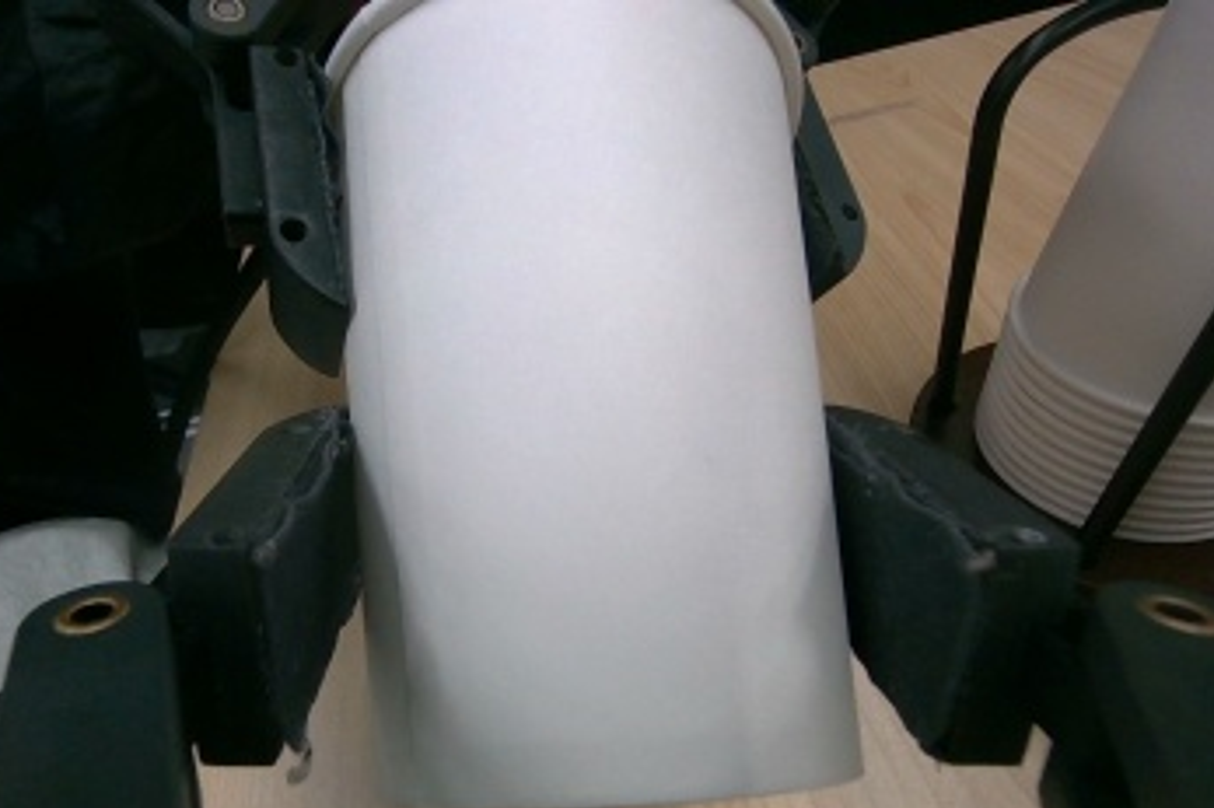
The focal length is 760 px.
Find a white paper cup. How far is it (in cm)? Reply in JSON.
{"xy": [610, 659], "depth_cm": 7.4}
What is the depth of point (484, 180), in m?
0.083
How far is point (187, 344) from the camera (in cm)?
40.6
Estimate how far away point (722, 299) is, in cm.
8.2
